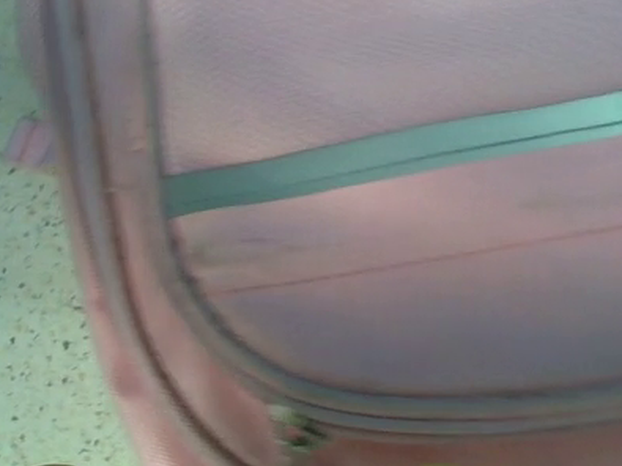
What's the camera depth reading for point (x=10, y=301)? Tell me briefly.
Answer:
Estimated at 28 centimetres.
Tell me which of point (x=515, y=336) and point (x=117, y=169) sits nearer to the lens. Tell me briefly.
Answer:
Point (x=515, y=336) is closer to the camera.
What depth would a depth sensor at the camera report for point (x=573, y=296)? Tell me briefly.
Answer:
Approximately 13 centimetres.
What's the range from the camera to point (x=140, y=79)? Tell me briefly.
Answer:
Roughly 16 centimetres.
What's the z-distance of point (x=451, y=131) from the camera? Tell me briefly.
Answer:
Roughly 14 centimetres.
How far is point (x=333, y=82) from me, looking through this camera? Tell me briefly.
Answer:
I'd estimate 14 centimetres.
